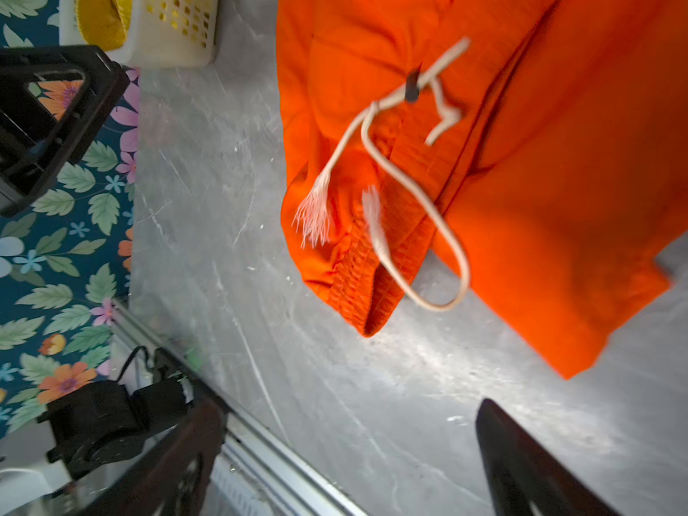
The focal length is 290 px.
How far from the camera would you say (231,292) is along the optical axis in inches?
15.11

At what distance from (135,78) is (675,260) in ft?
2.49

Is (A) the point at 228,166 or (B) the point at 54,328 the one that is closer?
(A) the point at 228,166

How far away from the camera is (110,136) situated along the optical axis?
1.827 ft

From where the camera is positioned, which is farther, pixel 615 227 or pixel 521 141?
pixel 521 141

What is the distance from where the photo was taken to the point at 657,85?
134mm

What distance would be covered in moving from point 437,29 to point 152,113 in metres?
0.51

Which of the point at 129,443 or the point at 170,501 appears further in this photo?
the point at 129,443

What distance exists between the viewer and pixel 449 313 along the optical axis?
22.7 centimetres

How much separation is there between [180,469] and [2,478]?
1.219ft

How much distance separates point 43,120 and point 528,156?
32.4 cm

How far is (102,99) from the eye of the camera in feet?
0.51

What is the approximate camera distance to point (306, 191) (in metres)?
0.25

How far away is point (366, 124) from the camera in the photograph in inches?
7.82

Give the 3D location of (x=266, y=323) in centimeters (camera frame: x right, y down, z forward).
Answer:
(-9.1, 7.3, 34.9)

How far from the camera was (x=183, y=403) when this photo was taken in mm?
417

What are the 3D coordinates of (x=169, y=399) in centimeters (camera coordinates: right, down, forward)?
(-24.3, 18.4, 40.8)

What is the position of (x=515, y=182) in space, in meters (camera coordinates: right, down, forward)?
(0.100, -0.041, 0.166)

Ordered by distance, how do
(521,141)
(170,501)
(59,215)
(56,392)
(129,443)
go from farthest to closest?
1. (56,392)
2. (59,215)
3. (129,443)
4. (521,141)
5. (170,501)

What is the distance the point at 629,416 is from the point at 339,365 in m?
0.21

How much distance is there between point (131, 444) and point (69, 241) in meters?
0.41

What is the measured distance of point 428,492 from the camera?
0.24 m

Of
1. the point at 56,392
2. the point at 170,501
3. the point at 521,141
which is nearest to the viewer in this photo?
the point at 170,501
